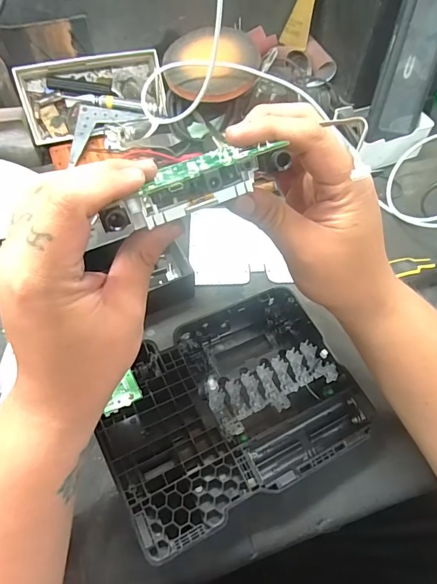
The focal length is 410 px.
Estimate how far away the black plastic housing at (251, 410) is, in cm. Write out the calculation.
Opposite edges: (113, 481), (327, 348)
Real size: about 21.7 cm
Apparent size = sqrt((327 - 113)^2 + (481 - 348)^2) = 252 px
Depth = focal length * real size / apparent size = 410 * 21.7 / 252 = 35.3 cm
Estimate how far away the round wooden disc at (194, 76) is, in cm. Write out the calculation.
Opposite edges: (162, 65), (260, 65)
Real size: about 12.7 cm
Apparent size = 260 - 162 = 98 px
Depth = focal length * real size / apparent size = 410 * 12.7 / 98 = 53.1 cm
